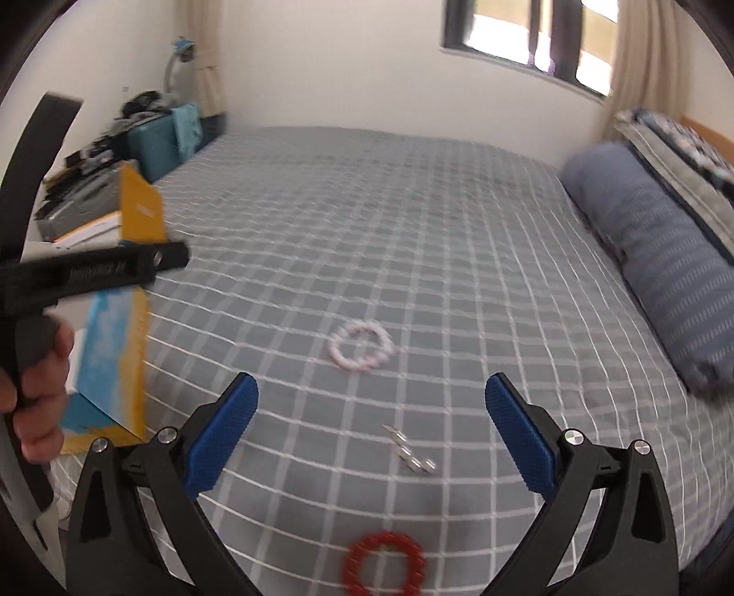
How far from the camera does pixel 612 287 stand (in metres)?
0.46

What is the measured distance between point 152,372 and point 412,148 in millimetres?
971

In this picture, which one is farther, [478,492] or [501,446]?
[501,446]

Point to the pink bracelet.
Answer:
(361, 350)

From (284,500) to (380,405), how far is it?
0.13m

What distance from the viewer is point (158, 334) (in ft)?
0.99

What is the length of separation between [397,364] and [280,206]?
47.2 centimetres

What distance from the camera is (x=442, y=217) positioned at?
1.978ft

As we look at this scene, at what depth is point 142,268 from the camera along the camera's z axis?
3.58 inches

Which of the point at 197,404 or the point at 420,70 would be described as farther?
the point at 420,70

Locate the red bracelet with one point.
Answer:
[384,565]

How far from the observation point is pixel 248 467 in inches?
8.21

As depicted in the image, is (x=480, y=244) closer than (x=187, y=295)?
No

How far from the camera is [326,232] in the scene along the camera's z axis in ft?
1.69

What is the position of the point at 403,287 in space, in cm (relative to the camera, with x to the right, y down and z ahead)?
(4.2, -1.7, 40.9)

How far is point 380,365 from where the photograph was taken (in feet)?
0.99

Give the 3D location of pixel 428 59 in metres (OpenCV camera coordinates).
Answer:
(0.202, -0.901, 0.764)

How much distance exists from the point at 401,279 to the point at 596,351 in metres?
0.33

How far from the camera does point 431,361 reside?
0.31 m
